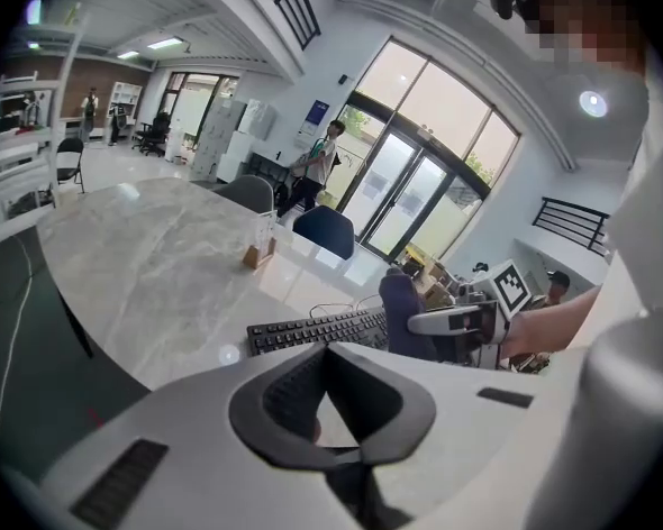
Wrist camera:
### Which is more close to camera, pixel x=221, y=383 or pixel x=242, y=129?
pixel x=221, y=383

### Depth reading at pixel x=275, y=291 (m)? A rough figure will do. Leave out the unit.
0.4

### What's the range from the camera to pixel x=290, y=350 (m)? A rough figure will do. Leave out the unit.
0.1

### Tell me the distance between the camera and pixel x=343, y=168. In m, please. A rough figure will do. Leave out the unit.
3.1

### Depth reading at pixel x=251, y=167 (m)? A rough figure will do. Leave out the unit.
2.9

### What's the camera depth reading for pixel x=423, y=280 (m)? A rough figure will do. Leave out the unit.
3.1

### how far apart pixel x=343, y=168 and pixel x=242, y=129
In m, please. A rough figure will do. Leave out the unit.
2.1

